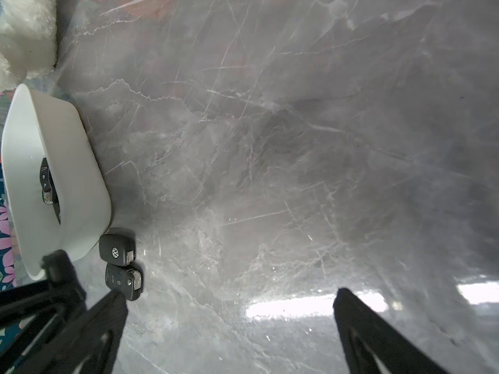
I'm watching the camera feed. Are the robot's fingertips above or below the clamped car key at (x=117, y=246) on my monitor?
Below
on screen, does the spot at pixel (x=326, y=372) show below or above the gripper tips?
Below
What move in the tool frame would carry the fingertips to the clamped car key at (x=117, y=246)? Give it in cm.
Left 13 cm / down 10 cm / forward 14 cm
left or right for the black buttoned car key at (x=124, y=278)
Left
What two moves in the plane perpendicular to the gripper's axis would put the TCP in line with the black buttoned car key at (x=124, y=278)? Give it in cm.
Left 12 cm / down 13 cm
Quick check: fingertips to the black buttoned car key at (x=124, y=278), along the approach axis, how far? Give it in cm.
Approx. 12 cm
